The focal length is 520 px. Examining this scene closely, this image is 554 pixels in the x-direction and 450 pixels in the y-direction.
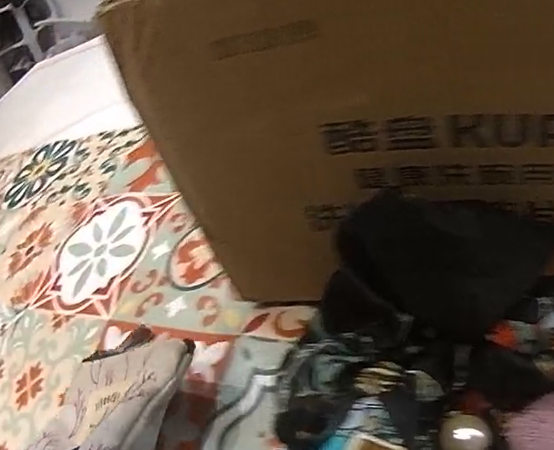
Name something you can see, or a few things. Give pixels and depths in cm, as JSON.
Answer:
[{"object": "open cardboard box", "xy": [484, 79], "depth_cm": 12.9}, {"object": "patterned scarf scrunchie", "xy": [400, 440], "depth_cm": 13.6}, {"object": "pearl bead", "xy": [465, 442], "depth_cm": 15.2}, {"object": "black cloth", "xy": [442, 256], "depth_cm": 14.8}]

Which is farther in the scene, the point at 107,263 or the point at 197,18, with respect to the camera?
the point at 107,263

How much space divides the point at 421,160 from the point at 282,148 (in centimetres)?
4.5

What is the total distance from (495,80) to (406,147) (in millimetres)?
36

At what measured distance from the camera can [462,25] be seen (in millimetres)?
120

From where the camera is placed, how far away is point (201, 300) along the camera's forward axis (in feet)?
0.881

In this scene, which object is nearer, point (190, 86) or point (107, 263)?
point (190, 86)

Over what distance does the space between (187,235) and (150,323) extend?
62 millimetres

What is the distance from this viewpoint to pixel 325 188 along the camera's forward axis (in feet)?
0.581

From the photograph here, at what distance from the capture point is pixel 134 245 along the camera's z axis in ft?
1.077

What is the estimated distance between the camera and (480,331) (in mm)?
144

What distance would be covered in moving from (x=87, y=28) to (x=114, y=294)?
1759 mm

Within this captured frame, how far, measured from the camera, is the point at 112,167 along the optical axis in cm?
42.1

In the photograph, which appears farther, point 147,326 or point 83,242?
point 83,242

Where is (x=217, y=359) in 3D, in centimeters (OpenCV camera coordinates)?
(-3.0, 6.1, 23.7)

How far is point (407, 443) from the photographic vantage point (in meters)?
0.135

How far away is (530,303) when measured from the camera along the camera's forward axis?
14.1 centimetres

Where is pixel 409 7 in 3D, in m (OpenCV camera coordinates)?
(0.030, -0.057, 0.122)
